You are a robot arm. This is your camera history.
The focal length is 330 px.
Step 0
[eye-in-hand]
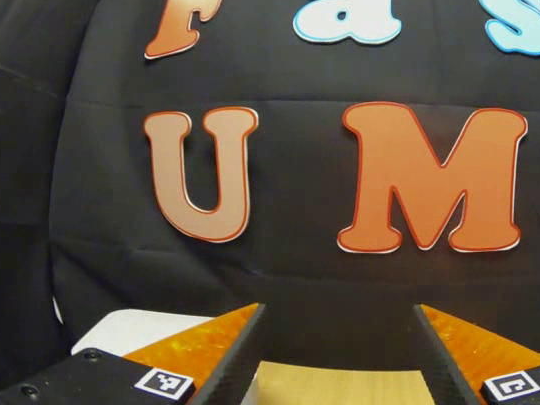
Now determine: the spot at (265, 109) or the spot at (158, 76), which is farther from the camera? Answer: the spot at (158, 76)
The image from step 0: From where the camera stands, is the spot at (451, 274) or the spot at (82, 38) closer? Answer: the spot at (451, 274)
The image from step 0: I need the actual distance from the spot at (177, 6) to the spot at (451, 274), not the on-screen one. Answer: 1066 mm
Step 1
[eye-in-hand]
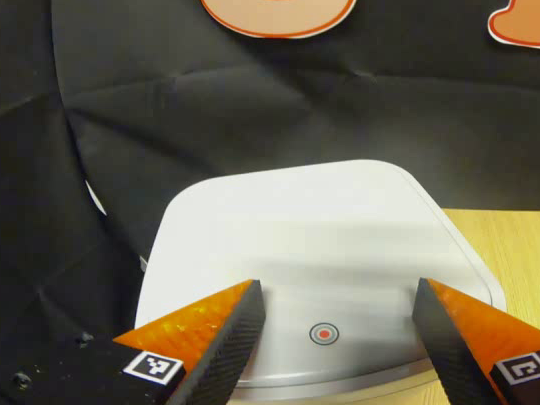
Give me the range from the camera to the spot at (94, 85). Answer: 546 mm
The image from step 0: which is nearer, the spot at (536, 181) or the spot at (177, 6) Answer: the spot at (536, 181)
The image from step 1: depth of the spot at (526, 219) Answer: 458 mm
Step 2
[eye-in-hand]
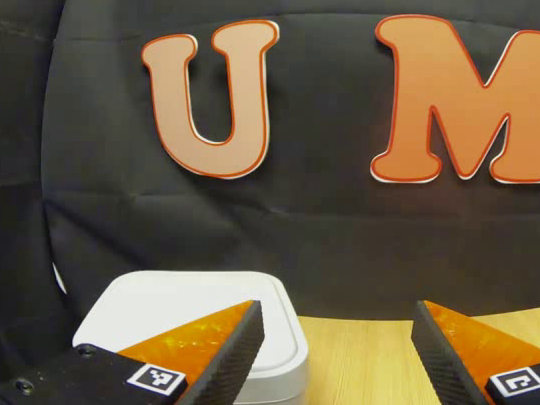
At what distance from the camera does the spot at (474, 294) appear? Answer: 542 mm
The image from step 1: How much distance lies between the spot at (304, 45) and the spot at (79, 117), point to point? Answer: 523 mm
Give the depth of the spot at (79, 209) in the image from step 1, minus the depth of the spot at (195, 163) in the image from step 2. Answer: 109 mm
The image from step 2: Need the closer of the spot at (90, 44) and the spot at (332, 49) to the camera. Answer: the spot at (332, 49)
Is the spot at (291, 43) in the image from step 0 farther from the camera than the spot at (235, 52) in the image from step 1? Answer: yes
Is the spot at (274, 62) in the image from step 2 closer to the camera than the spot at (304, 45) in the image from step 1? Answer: no
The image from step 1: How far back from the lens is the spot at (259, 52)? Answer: 426 mm
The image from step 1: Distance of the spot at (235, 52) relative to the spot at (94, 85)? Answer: 330 mm
